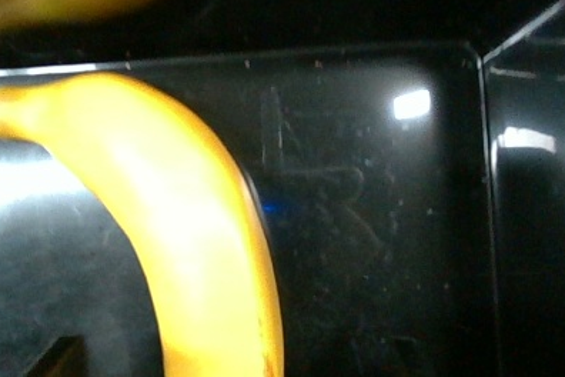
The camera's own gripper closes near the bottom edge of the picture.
Operator: Tell me the sideways distance I'd have to cover to line up with the banana at [141, 152]. Measure in mm.
Robot: 24 mm to the left
Operator: The banana at [141, 152] — depth (mm)?
Robot: 148 mm
